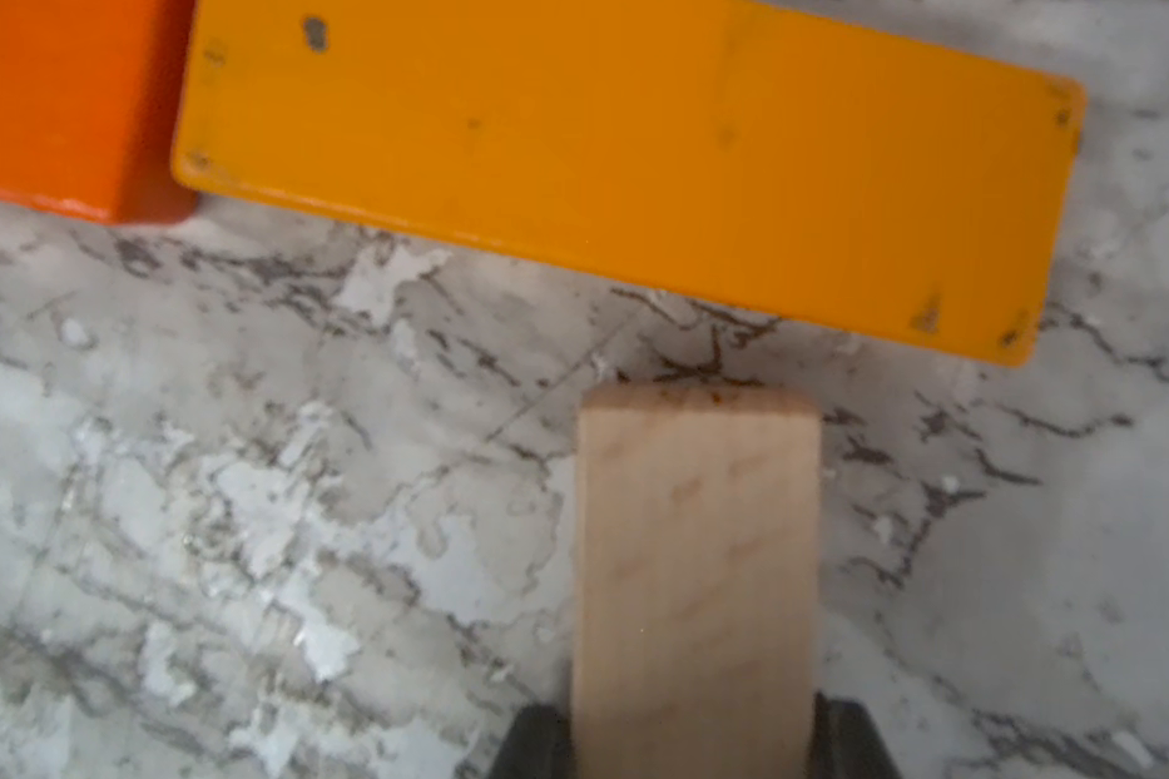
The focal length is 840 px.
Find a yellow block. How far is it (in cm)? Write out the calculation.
Location: (440, 82)
Edges: (194, 25), (1059, 214)
Apparent size = sqrt((1059 - 194)^2 + (214 - 25)^2) = 885 px
Actual size: about 8.6 cm
Depth = focal length * actual size / apparent size = 840 * 8.6 / 885 = 8.2 cm
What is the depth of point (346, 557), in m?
0.10
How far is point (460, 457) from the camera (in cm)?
9.7
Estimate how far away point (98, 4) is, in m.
0.08
